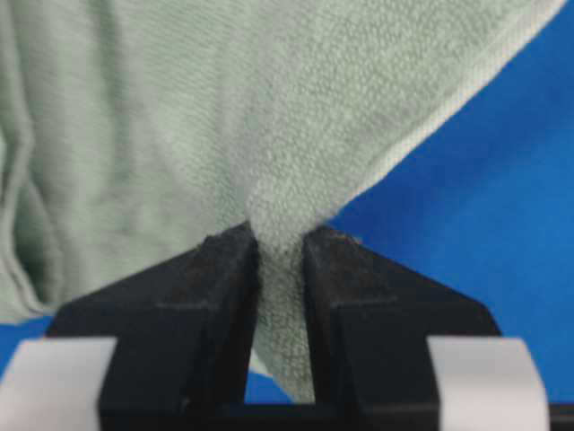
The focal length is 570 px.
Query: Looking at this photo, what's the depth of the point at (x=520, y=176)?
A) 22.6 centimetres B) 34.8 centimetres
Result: A)
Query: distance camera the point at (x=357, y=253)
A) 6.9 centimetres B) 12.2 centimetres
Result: B)
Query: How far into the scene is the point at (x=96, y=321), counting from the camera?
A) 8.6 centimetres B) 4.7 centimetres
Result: A)
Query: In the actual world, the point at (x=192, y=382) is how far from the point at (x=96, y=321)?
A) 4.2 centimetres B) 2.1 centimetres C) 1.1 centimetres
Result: B)
